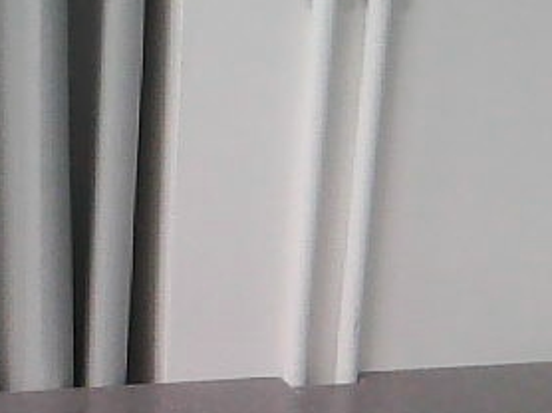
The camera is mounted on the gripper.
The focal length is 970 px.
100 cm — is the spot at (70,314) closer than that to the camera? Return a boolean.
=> True
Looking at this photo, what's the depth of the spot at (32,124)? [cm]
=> Approx. 76.2 cm.
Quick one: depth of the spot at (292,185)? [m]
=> Approx. 0.862 m.
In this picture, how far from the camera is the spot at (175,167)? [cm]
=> Approx. 82.1 cm.
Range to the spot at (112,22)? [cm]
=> Approx. 77.8 cm.
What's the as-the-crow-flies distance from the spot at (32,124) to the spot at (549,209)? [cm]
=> Approx. 49.3 cm.
